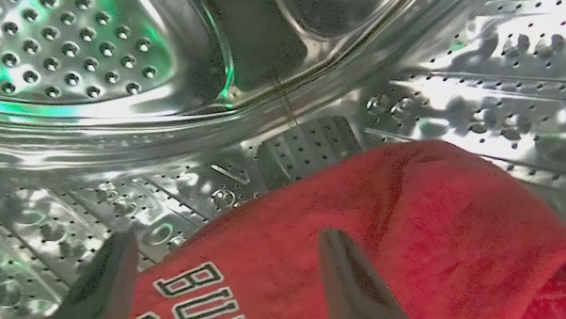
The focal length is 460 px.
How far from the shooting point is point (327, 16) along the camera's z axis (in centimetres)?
32.2

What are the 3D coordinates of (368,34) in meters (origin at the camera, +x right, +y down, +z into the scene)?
(0.055, -0.082, 0.327)

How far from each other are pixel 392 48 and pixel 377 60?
0.040 feet

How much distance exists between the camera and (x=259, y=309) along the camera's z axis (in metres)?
0.162

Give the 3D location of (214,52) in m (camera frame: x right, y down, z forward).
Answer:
(-0.046, -0.071, 0.318)

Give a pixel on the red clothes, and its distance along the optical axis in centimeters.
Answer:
(436, 266), 16.0 centimeters

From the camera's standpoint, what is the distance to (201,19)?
0.988 ft

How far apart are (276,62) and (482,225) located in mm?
210

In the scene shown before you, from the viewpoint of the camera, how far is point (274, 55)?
33.4 centimetres

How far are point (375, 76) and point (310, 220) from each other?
0.558ft

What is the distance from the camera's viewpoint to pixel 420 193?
178mm

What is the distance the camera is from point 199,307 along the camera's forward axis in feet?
0.530

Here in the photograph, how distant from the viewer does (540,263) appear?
14.7 cm

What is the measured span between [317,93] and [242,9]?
0.076m

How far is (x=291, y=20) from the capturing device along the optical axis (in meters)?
0.318
